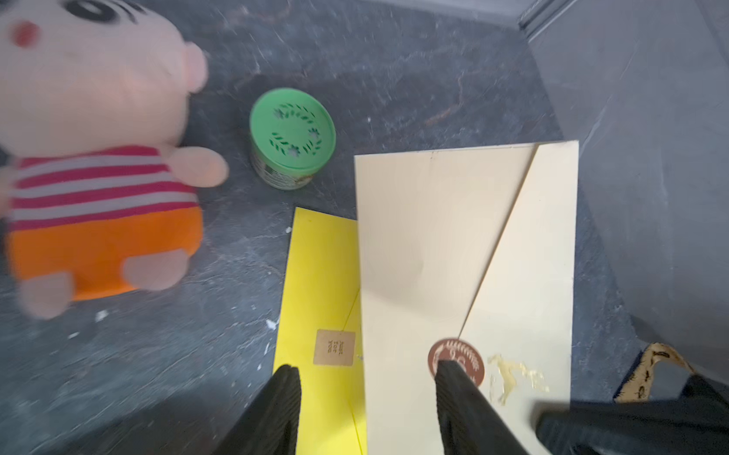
* **estimated depth of the plush doll at (87,149):** 16.4cm
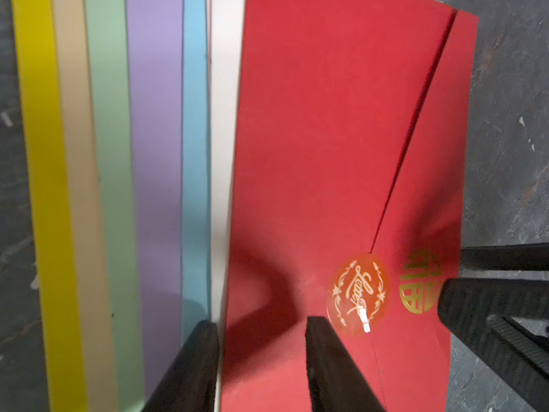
* **estimated depth of the gold emblem at (420,280):** 13.9cm
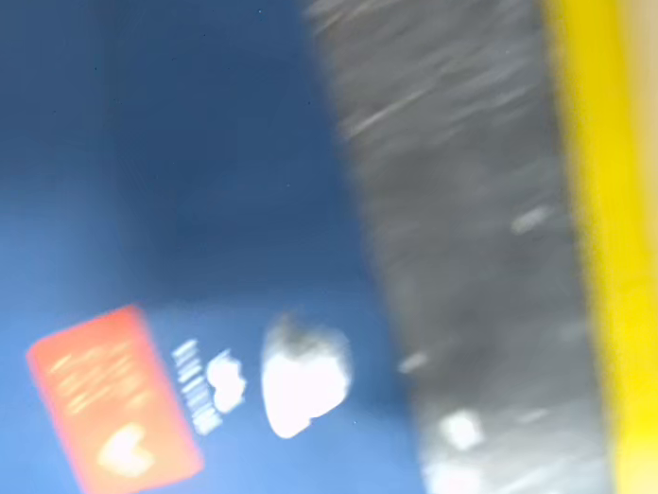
* **estimated depth of the red seal at (115,405):** 13.3cm
